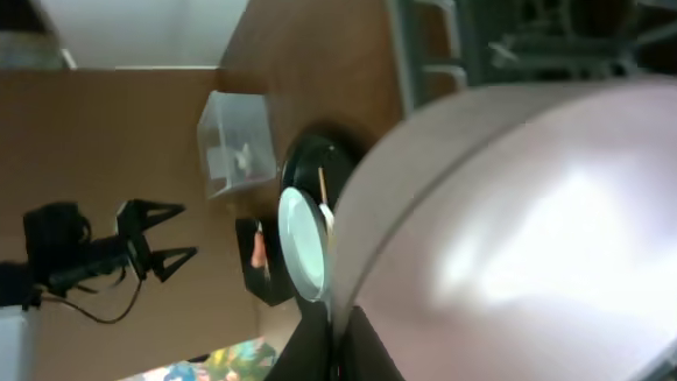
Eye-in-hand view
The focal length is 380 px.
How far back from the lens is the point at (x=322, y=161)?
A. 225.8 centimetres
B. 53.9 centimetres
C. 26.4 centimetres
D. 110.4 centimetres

B. 53.9 centimetres

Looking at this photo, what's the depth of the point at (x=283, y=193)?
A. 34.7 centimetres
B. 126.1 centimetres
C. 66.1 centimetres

C. 66.1 centimetres

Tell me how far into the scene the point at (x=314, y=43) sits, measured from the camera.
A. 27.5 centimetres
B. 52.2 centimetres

B. 52.2 centimetres

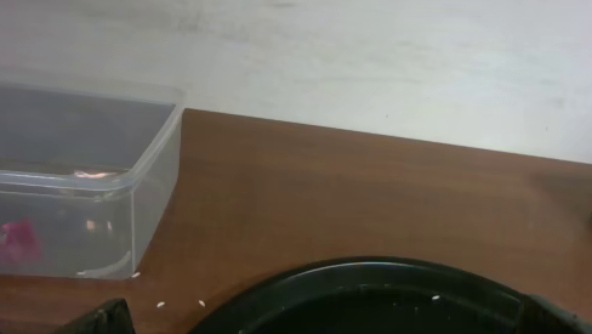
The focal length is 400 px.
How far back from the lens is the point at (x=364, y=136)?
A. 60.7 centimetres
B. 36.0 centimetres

A. 60.7 centimetres

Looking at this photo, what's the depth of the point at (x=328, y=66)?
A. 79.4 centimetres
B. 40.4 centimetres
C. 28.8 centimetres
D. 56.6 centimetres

D. 56.6 centimetres

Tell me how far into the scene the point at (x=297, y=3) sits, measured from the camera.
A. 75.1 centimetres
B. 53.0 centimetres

B. 53.0 centimetres

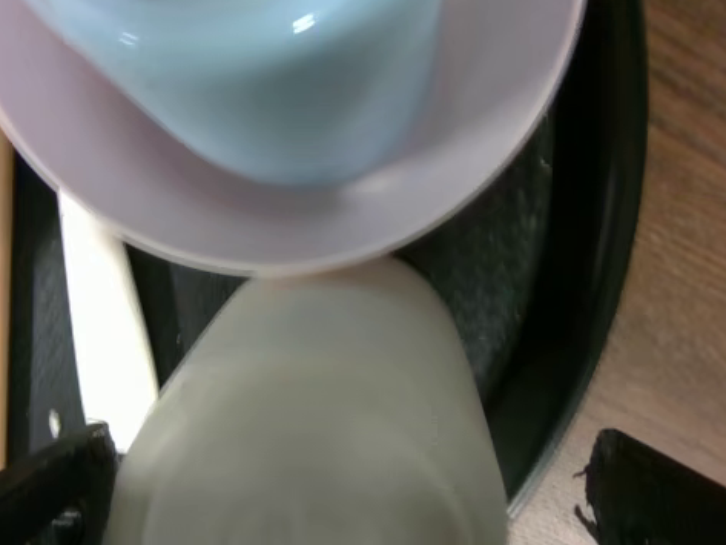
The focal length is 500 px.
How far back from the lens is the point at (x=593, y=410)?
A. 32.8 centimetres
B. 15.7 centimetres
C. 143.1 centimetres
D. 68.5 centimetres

B. 15.7 centimetres

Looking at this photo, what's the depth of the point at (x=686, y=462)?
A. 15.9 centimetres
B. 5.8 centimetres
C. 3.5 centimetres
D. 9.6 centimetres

A. 15.9 centimetres

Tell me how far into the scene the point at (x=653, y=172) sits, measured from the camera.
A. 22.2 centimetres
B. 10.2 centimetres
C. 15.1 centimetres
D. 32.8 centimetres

C. 15.1 centimetres

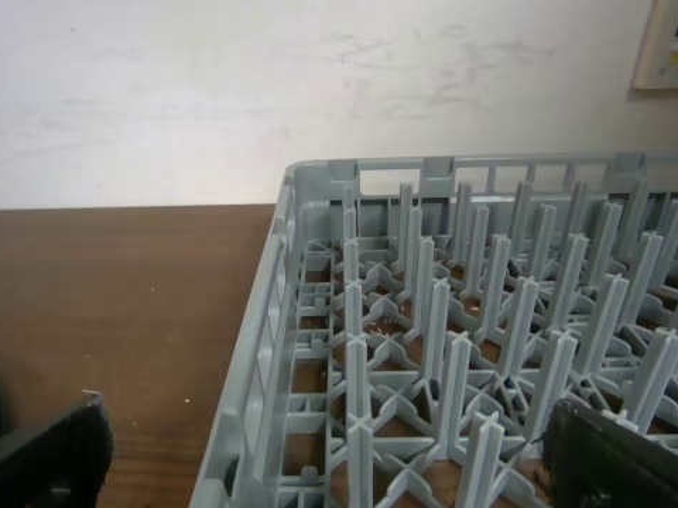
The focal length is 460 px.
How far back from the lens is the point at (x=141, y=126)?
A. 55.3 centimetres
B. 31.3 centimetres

A. 55.3 centimetres

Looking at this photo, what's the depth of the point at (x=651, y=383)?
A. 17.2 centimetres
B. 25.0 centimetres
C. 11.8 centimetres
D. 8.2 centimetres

B. 25.0 centimetres

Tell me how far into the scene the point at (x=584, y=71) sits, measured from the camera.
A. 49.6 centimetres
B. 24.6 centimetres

A. 49.6 centimetres

